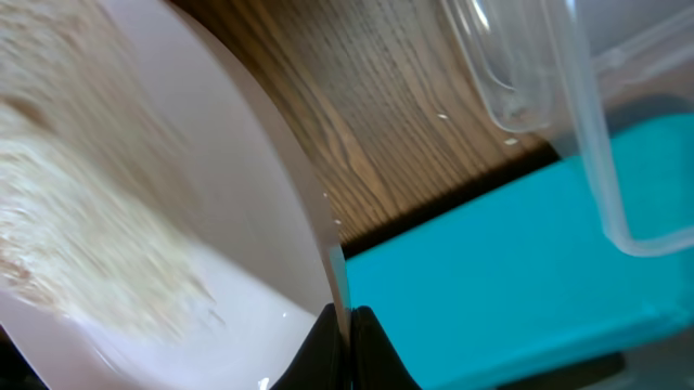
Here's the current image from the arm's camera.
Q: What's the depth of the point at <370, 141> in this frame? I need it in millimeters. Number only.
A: 208
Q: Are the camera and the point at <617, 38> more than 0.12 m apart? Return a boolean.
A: True
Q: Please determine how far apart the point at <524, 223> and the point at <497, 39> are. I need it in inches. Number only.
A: 5.8
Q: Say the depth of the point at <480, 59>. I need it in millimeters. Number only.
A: 181
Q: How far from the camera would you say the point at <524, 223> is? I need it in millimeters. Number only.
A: 266
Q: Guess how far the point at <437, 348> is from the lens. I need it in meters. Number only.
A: 0.385
